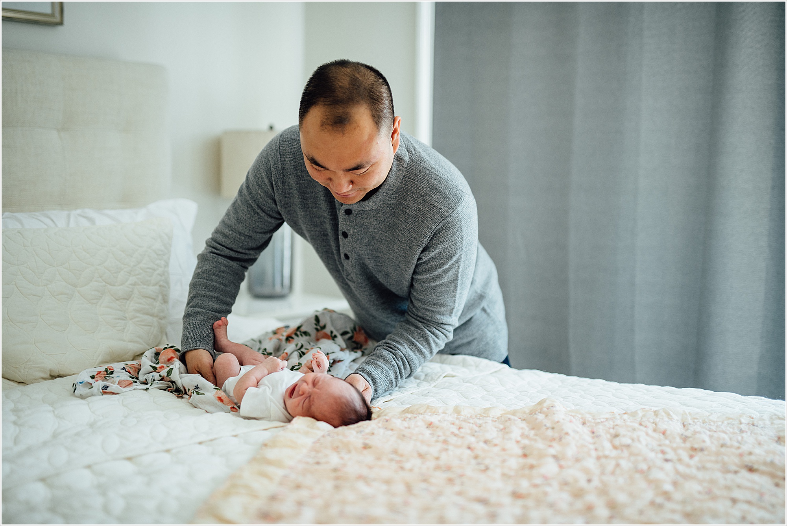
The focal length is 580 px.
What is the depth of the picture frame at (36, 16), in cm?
178.4
